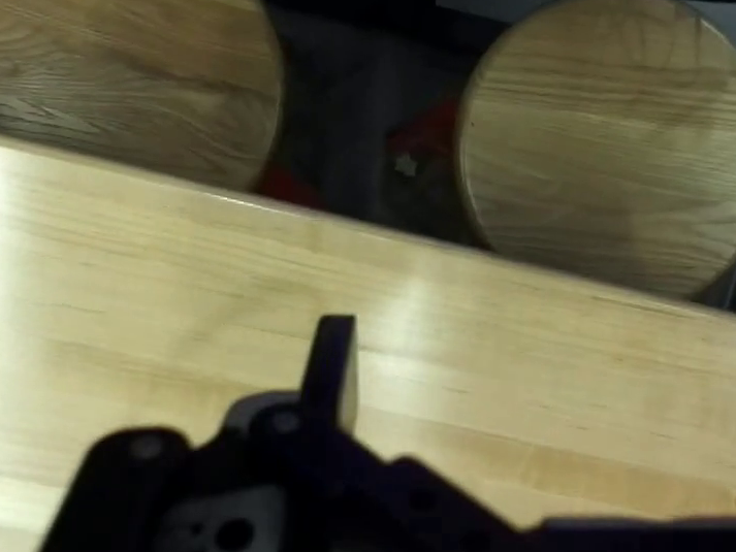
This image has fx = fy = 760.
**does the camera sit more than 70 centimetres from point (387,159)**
yes

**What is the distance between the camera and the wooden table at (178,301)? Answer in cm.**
42.1 centimetres

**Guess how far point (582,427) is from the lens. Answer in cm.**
43.4 centimetres

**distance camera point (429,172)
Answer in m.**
1.441 metres

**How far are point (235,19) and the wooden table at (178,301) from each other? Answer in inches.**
16.7 inches

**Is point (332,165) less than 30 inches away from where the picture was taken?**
no

